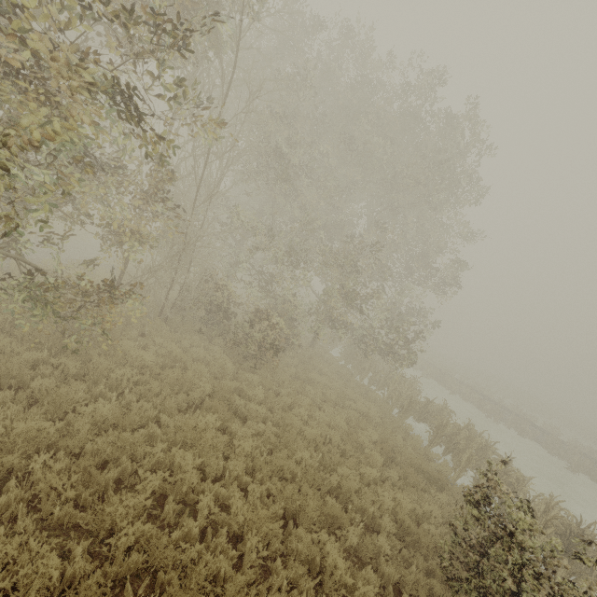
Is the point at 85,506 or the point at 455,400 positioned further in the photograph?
the point at 455,400

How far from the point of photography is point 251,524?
16.7ft

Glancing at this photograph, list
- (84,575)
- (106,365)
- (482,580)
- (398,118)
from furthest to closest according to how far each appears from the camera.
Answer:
(398,118)
(106,365)
(482,580)
(84,575)

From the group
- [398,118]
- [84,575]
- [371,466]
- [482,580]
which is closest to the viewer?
[84,575]

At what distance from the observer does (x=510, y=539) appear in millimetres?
4176

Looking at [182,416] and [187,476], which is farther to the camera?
[182,416]

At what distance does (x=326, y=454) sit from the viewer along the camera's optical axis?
8.34 meters

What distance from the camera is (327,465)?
8.21m

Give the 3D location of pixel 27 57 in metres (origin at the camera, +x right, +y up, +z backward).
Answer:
(-2.81, 2.50, -3.10)

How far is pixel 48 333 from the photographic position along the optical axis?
662cm

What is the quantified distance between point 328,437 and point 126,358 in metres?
6.50

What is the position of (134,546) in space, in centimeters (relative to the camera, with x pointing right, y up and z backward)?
(-244, -370, -446)

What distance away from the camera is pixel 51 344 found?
24.5 ft

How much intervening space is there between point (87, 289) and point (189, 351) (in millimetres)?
4442

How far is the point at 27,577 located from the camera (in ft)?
11.4

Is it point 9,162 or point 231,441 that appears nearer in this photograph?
point 9,162

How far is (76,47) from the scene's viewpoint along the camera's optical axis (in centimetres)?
296

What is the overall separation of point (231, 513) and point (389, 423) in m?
9.23

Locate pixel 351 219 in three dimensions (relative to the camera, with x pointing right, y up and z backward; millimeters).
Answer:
(3117, 4662, -17656)

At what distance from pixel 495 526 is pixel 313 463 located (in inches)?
162

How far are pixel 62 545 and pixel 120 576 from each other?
915mm

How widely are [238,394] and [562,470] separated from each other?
89.9 ft

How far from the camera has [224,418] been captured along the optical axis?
25.7 ft
